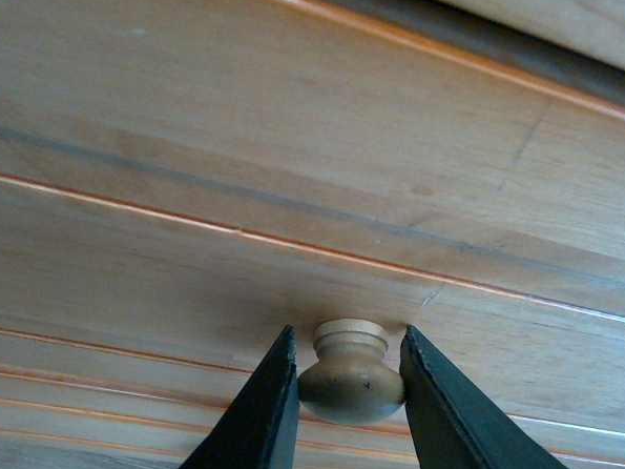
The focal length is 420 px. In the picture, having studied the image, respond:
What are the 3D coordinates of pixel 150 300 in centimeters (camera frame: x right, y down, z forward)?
(-3.6, 1.5, 9.3)

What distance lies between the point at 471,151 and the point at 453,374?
0.044 m

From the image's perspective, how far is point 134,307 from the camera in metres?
0.096

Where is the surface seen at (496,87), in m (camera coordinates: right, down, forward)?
(0.022, -0.018, 0.051)

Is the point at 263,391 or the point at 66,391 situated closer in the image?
the point at 263,391

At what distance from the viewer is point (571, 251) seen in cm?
7.2

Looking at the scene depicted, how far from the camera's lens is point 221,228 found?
7.2 cm

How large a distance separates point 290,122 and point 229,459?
49mm

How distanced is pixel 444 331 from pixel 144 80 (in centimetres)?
8.0

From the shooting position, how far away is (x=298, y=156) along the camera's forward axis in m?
0.059

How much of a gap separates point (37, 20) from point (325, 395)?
0.078 meters

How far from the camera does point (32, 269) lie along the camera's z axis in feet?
0.281

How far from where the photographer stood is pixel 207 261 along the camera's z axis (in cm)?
7.9

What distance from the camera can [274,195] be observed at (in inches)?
2.56

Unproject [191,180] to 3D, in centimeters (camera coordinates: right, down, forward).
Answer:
(-1.9, -0.8, 6.4)

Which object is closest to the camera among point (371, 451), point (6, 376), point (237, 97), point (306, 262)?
point (237, 97)

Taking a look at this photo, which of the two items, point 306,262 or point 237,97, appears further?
point 306,262

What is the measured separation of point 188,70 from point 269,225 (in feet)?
0.091

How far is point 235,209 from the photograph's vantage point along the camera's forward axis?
68 millimetres

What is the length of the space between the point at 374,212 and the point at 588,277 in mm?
45

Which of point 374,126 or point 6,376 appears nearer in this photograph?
point 374,126

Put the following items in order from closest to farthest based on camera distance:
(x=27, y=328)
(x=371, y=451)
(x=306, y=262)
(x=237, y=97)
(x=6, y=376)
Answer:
1. (x=237, y=97)
2. (x=306, y=262)
3. (x=27, y=328)
4. (x=6, y=376)
5. (x=371, y=451)

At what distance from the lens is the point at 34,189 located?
0.067 meters
